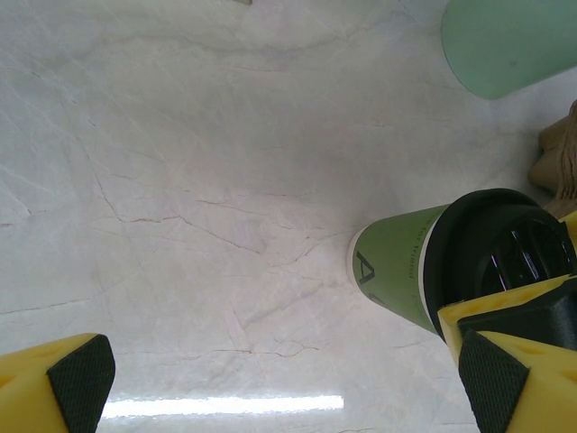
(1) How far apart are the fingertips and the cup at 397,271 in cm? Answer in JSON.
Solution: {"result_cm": 13}
